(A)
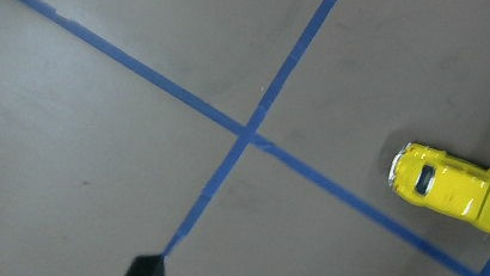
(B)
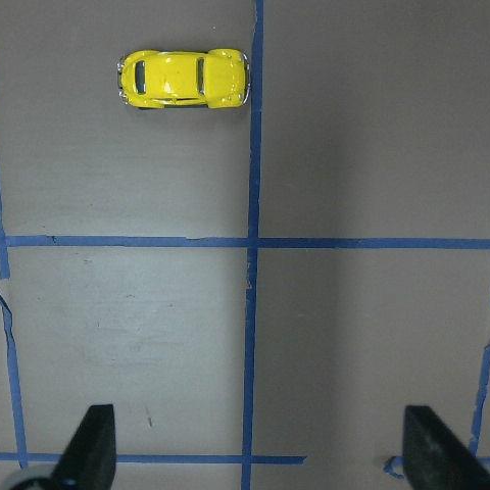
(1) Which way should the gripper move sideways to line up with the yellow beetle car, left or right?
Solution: Left
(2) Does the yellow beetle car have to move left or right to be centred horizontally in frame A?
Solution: Left
